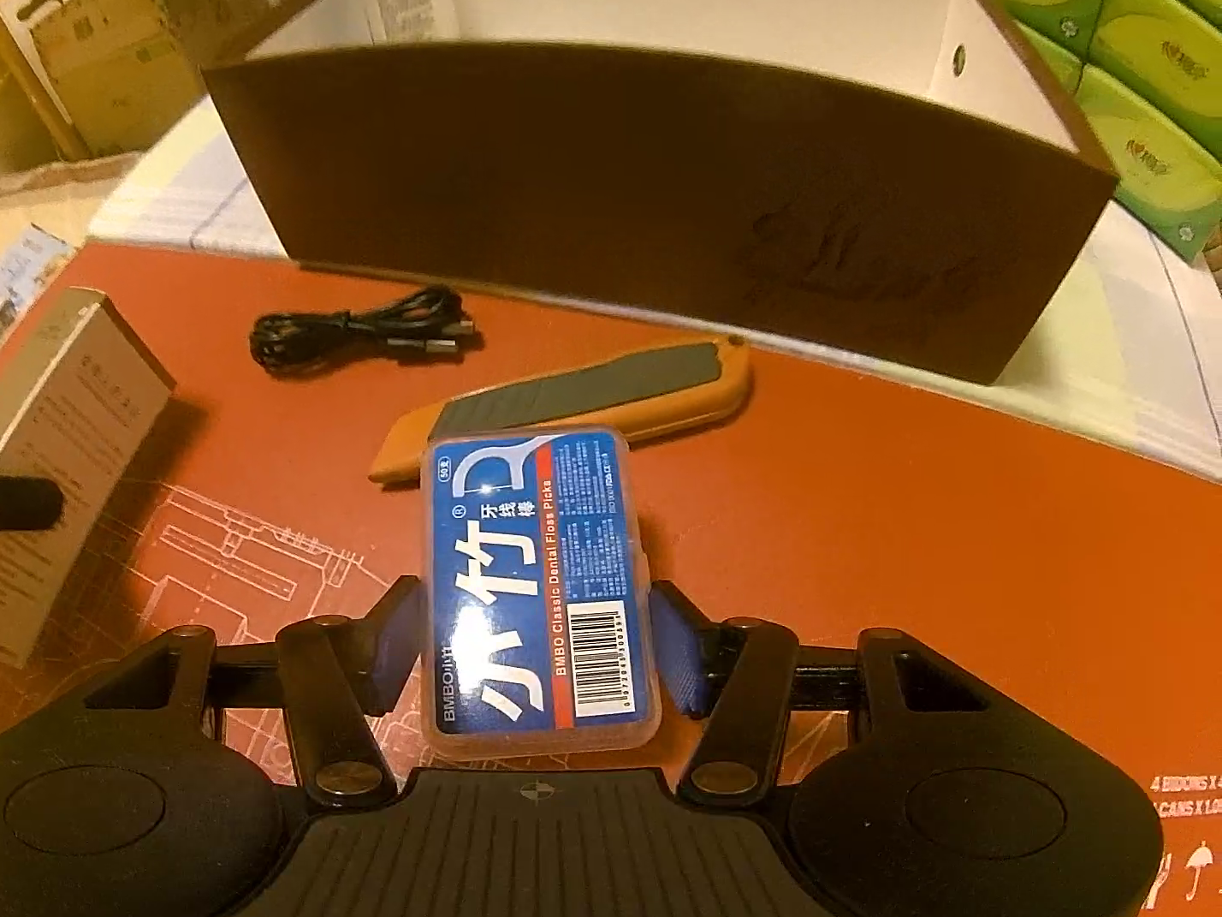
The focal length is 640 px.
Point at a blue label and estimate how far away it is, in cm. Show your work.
Location: (535, 564)
Edges: (433, 589), (635, 576)
Apparent size = √((635 − 433)² + (589 − 576)²) = 202 px
Physical size ≈ 4.3 cm
Depth = focal length × physical size ÷ apparent size = 640 × 4.3 ÷ 202 = 13.6 cm
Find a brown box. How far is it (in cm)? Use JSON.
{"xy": [126, 50], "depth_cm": 79.5}
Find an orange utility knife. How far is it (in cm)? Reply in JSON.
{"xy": [677, 386], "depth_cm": 22.2}
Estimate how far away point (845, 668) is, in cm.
8.4
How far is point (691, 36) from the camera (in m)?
0.354
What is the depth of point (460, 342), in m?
0.265
